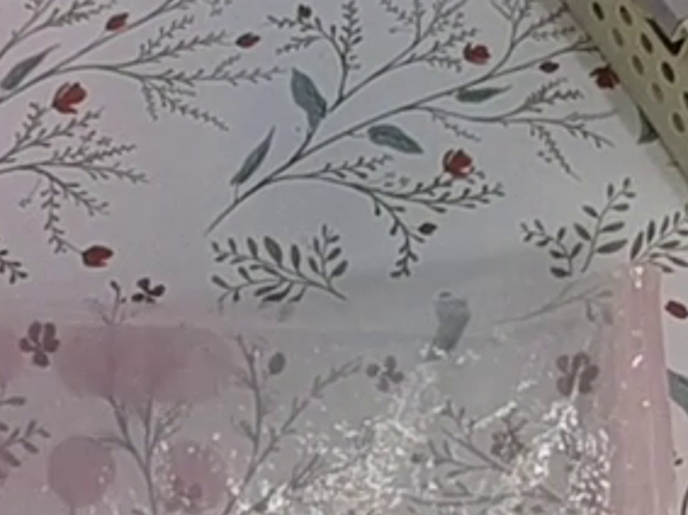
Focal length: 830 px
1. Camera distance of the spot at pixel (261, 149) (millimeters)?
324 mm
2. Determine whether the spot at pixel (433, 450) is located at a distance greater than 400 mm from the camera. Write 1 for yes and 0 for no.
0
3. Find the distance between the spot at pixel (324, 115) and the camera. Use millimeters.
329 mm
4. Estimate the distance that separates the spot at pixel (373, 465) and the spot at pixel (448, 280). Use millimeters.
73 mm
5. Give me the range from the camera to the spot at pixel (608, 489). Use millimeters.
272 mm
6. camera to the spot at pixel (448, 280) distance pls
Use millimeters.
303 mm
